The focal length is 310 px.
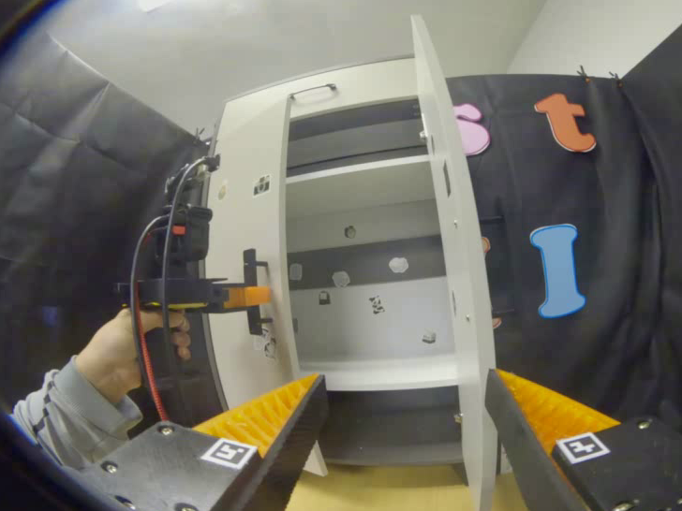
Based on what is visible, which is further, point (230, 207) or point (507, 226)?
point (507, 226)

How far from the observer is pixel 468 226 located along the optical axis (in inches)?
7.45

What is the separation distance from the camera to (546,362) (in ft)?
2.158

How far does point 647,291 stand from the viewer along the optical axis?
1.720 feet

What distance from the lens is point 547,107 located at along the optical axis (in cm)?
66.3

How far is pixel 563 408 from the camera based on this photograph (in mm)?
80

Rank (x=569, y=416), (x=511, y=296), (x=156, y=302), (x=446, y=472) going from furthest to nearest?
1. (x=511, y=296)
2. (x=446, y=472)
3. (x=156, y=302)
4. (x=569, y=416)

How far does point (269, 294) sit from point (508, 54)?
2.531 metres

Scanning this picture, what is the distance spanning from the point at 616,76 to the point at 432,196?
964 millimetres

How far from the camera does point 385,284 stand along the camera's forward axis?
712 mm

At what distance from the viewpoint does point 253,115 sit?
0.554 m

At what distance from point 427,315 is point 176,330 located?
54.6 centimetres

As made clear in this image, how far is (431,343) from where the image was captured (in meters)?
0.663

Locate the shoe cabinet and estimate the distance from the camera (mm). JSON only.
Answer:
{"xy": [365, 283], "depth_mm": 728}

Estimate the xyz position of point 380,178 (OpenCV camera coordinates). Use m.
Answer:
(0.074, -0.171, 0.563)

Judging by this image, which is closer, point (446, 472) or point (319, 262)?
point (446, 472)

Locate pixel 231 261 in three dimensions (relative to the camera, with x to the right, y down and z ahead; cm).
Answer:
(-19.2, 1.2, 49.9)

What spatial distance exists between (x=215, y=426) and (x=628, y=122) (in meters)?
1.198
